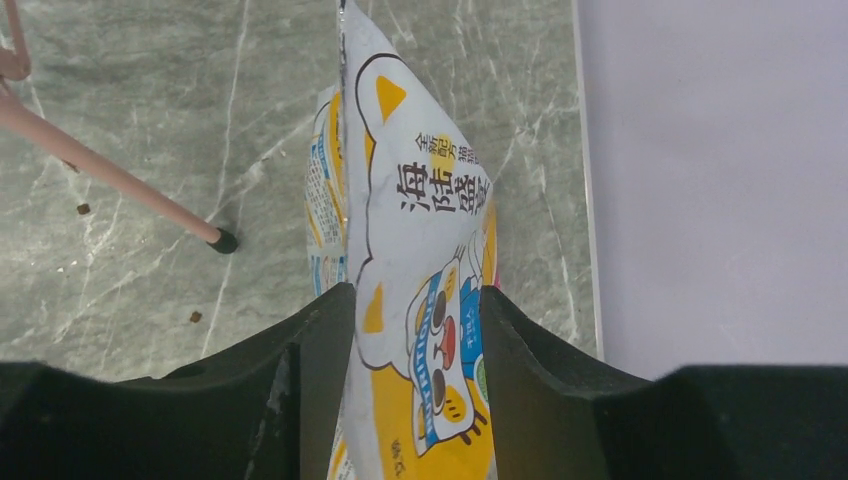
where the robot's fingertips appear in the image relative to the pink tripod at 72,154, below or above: Below.
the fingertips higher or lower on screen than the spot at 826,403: Higher.
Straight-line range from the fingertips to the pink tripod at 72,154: 9.0 in.
